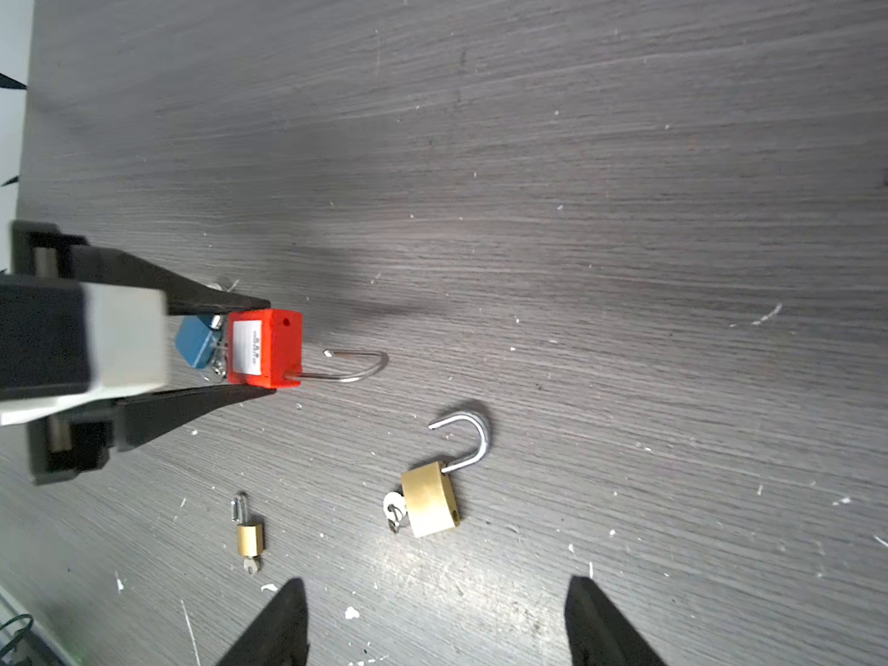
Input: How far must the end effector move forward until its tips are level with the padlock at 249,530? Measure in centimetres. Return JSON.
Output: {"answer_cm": 15.5}
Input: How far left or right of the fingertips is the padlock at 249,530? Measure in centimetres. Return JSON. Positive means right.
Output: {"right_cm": -13.5}
